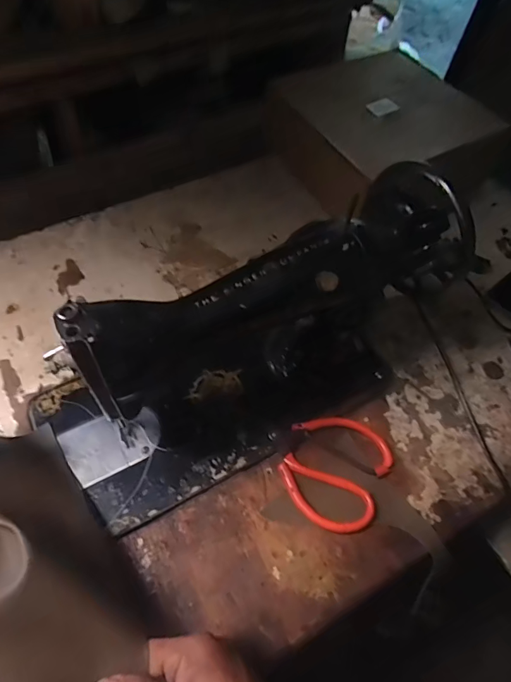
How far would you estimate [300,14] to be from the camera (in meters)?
0.692

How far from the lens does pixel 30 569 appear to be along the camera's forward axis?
0.950 feet

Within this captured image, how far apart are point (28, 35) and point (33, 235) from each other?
267 mm

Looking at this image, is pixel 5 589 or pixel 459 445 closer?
pixel 5 589

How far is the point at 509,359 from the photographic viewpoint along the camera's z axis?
1.695 ft

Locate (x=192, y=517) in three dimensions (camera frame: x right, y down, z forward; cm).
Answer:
(-6.0, 16.7, 40.7)

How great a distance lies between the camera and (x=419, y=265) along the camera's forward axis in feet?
1.176

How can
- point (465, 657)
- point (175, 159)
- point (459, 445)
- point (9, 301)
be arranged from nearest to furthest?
1. point (459, 445)
2. point (9, 301)
3. point (175, 159)
4. point (465, 657)

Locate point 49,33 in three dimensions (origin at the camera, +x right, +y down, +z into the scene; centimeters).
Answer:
(-27.9, -41.7, 58.2)

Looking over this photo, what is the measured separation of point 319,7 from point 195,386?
0.648m

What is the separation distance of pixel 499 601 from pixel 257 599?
33.54 inches

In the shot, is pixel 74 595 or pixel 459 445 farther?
pixel 459 445

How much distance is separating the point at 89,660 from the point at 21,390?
27.9cm

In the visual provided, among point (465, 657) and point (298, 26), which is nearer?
point (298, 26)

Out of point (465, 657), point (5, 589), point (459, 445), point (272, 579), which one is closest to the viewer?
point (5, 589)

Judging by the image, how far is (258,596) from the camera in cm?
37.3

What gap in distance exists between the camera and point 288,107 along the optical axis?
2.071 feet

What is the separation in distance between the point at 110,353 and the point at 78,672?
0.696ft

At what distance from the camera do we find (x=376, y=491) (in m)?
0.424

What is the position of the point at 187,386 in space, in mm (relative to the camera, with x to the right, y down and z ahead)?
(-76, 51, 477)

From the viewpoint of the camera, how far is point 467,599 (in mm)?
976

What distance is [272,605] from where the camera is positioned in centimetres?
36.9

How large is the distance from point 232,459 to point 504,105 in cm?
74.5
